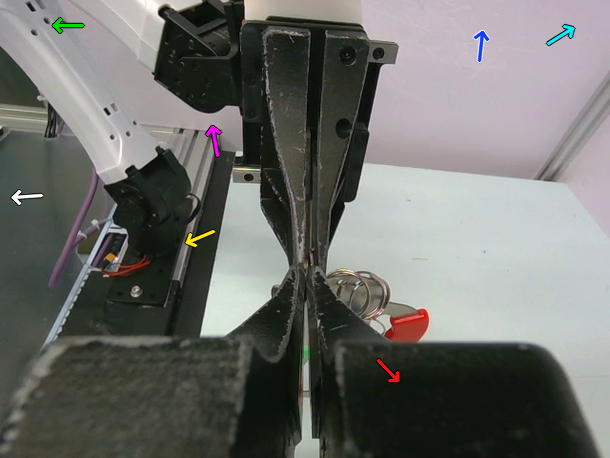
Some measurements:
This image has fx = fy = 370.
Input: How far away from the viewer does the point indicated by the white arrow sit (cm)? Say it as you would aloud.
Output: Fifty-six centimetres.
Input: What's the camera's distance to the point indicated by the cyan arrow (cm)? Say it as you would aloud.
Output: Sixty-two centimetres.
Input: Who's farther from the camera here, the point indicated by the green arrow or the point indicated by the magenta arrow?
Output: The point indicated by the magenta arrow.
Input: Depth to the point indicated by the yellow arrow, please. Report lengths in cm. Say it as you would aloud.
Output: Fifty-five centimetres.
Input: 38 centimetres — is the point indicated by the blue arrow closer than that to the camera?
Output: No.
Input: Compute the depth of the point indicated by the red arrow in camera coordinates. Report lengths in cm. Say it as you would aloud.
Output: Three centimetres.
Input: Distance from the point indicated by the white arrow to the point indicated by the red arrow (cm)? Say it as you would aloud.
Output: Seventy-one centimetres.
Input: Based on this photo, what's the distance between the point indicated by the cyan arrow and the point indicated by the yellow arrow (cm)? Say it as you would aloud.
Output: Seventy-two centimetres.
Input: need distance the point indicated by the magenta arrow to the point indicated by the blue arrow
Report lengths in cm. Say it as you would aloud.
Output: Fifty-one centimetres.
